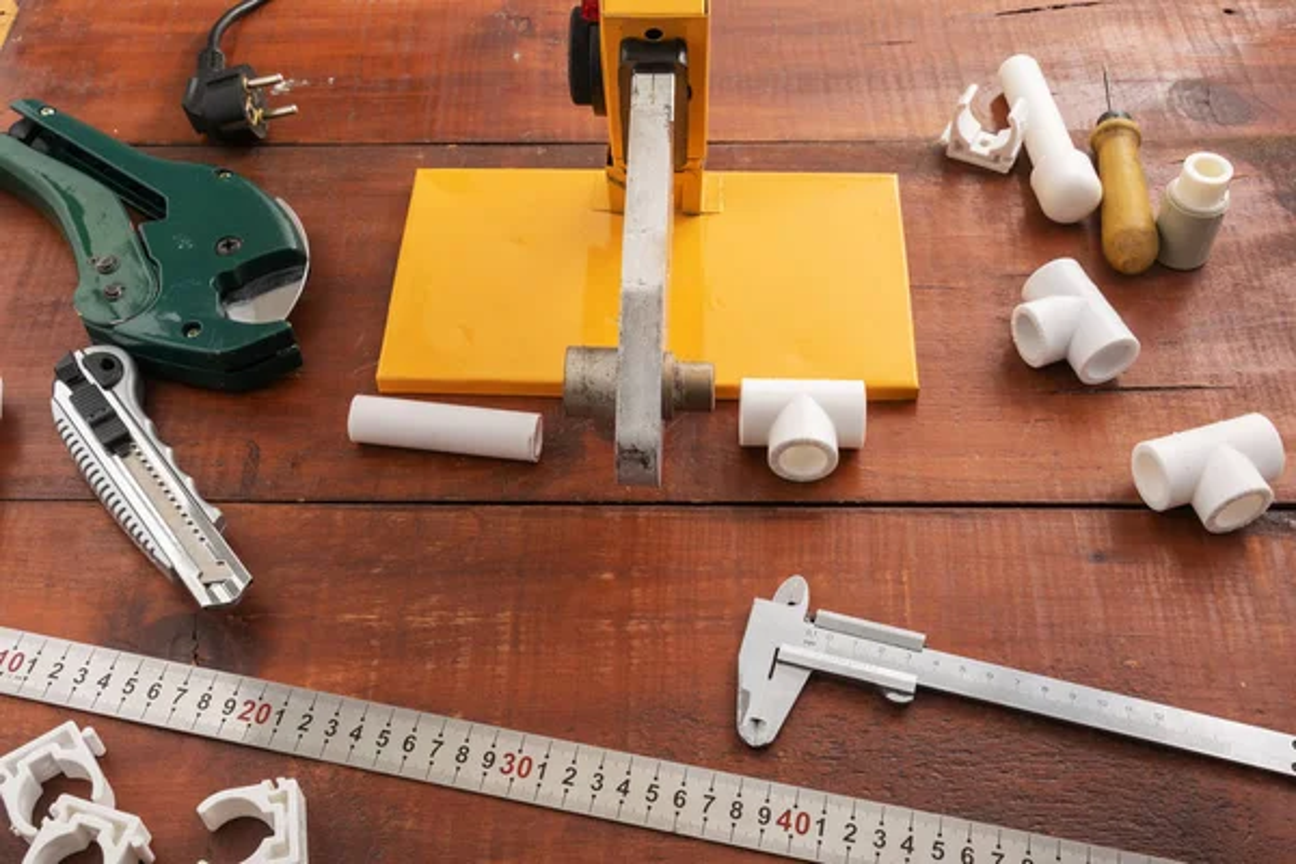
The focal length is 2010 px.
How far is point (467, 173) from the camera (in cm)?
116.8
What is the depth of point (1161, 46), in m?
1.235
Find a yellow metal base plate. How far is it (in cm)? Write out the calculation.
Position in the image: (720, 290)
Endpoints: (392, 290), (906, 281)
Size in pixels = √((906 - 392)² + (290 - 281)²) = 514 px
Real size ≈ 28.5 cm
Distance = focal length · real size / size in pixels = 2010 · 28.5 / 514 = 111.4 cm
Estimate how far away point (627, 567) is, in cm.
102.0
